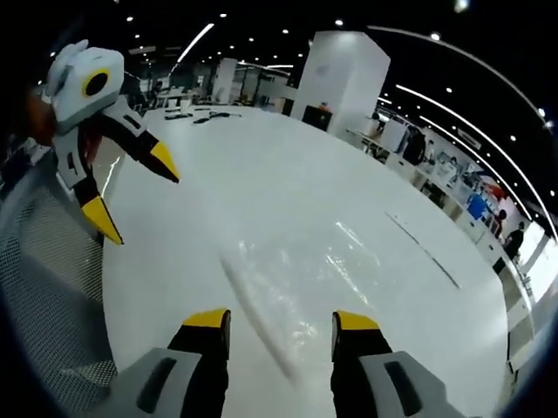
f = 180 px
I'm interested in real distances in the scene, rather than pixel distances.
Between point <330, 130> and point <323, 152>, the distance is 78 in.
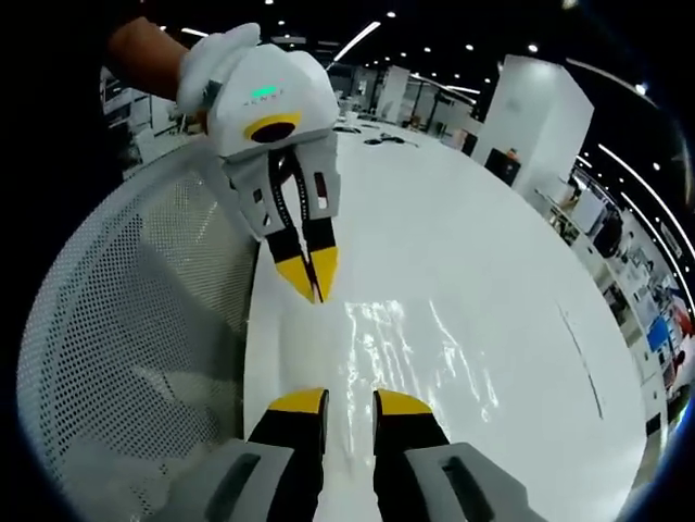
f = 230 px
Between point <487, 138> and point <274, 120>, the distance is 125 in.
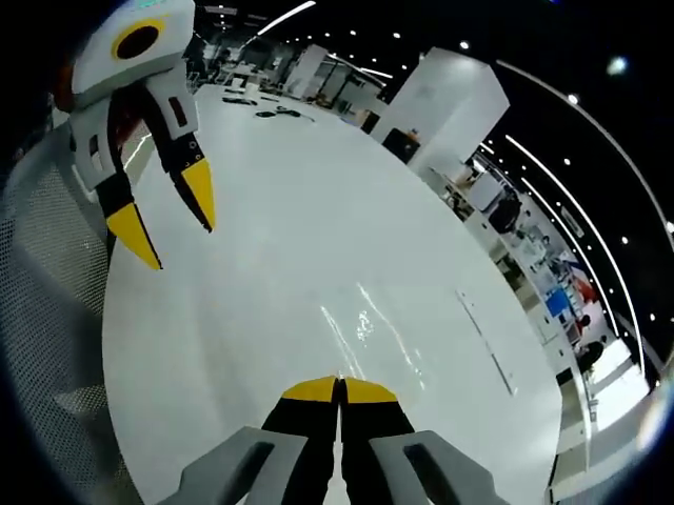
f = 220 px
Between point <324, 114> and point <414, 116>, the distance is 61 in.
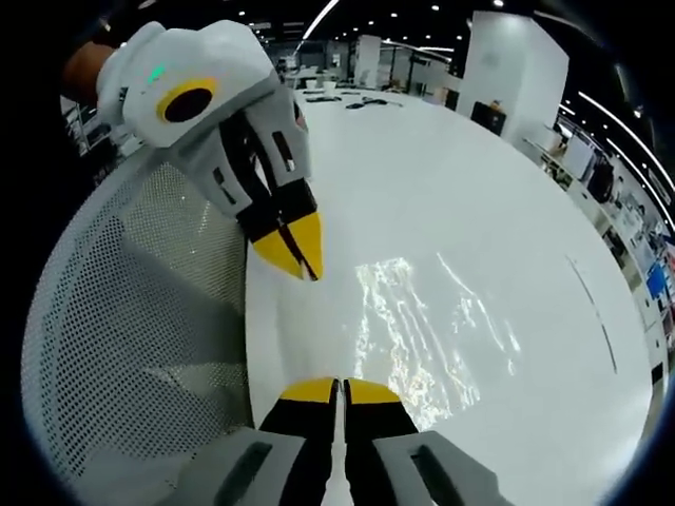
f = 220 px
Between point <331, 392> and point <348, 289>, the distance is 5 in.
